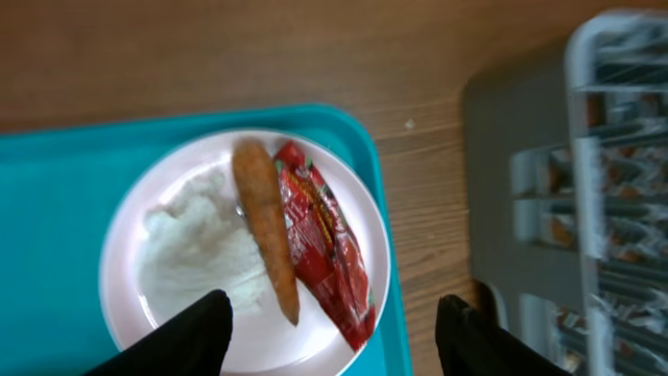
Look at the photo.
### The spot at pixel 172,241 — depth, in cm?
22.8cm.

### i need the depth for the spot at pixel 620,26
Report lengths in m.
0.195m.

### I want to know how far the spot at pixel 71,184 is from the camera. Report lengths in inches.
8.9in.

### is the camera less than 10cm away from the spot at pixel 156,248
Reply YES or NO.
NO.

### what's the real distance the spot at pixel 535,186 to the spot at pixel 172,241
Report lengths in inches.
9.5in.

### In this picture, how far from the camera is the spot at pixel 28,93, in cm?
22.6cm.

